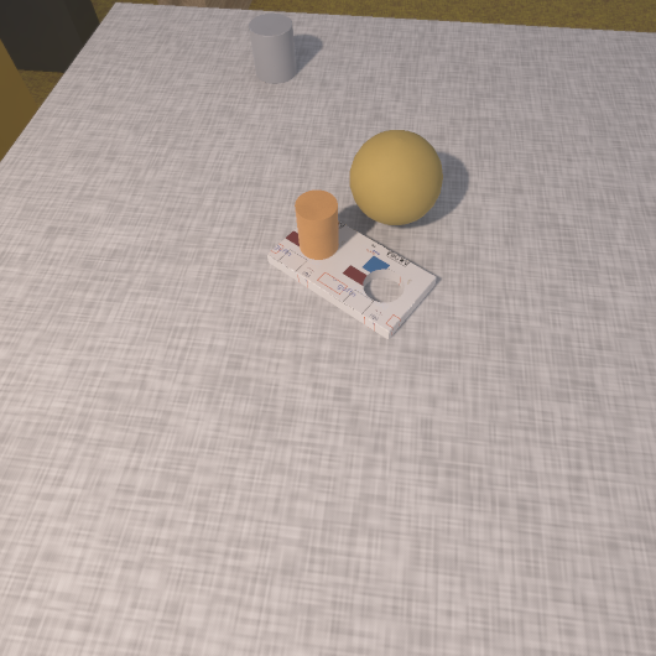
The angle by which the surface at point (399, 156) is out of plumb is 67 degrees.
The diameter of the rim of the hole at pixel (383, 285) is 3.0 centimeters.
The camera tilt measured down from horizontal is 58 degrees.
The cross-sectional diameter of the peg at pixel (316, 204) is 3.0 centimeters.
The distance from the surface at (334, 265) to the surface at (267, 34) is 25.7 centimeters.
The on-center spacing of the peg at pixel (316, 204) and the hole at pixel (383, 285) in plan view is 6.1 centimeters.
